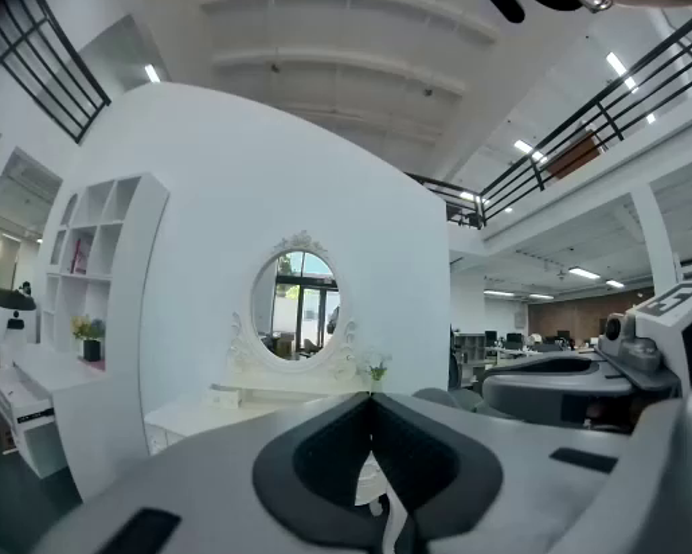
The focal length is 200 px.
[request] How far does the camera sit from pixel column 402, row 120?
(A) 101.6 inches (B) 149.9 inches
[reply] B
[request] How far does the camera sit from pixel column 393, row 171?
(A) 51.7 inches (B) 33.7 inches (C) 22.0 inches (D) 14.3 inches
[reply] A
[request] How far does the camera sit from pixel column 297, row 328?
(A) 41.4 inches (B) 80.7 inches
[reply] A
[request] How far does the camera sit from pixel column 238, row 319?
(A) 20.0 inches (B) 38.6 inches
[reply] B
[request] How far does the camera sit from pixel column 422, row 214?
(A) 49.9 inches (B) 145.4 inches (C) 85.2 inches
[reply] A
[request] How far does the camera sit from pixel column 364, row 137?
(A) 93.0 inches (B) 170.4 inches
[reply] B
